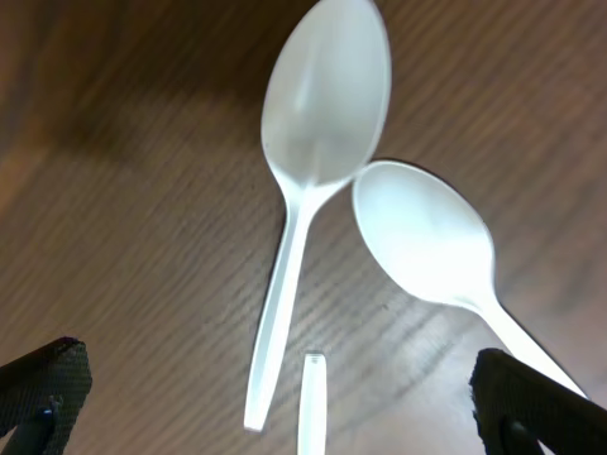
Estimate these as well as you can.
<question>How much approach distance remains between the fingertips and the white plastic spoon located at <423, 228>? Reply in plain English.</question>
<answer>The white plastic spoon located at <423, 228> lies ahead of the gripper tips, along the gripper axis, by 62 millimetres.</answer>
<question>can u tell if the white plastic spoon located at <423, 228> is left or right of gripper
Reply in plain English.</question>
<answer>Relative to my fingers, the white plastic spoon located at <423, 228> is on my right.</answer>
<question>by how far is the white plastic spoon located at <423, 228> above or below the gripper axis in the wrist cam image
Reply in plain English.</question>
<answer>In the eye-in-hand camera, the up/down gap between the gripper's aim and the white plastic spoon located at <423, 228> is 9 millimetres up.</answer>
